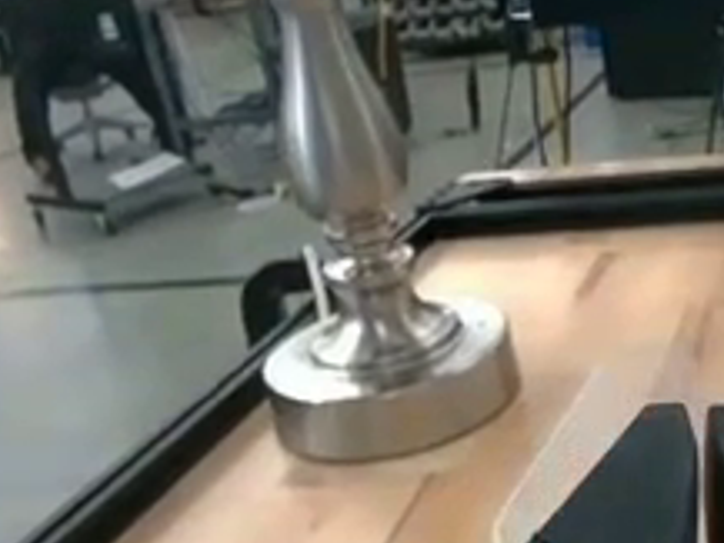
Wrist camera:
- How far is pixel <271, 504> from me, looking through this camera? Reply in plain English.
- The camera sees pixel <271, 504> at a depth of 0.51 meters.
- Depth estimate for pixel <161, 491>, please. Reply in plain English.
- The distance between the lens and pixel <161, 491> is 0.55 meters.
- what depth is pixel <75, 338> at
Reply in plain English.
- The image puts pixel <75, 338> at a depth of 3.38 meters.
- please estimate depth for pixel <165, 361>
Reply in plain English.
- Pixel <165, 361> appears at a camera distance of 3.04 meters.
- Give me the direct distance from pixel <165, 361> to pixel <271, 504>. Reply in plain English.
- Measured point to point, pixel <165, 361> and pixel <271, 504> are 2.57 meters apart.
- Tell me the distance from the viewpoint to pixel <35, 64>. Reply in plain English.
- Pixel <35, 64> appears at a camera distance of 4.40 meters.
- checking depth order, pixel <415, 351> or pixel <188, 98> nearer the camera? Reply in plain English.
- Comparing how far pixel <415, 351> and pixel <188, 98> are from the camera, the nearer is pixel <415, 351>.
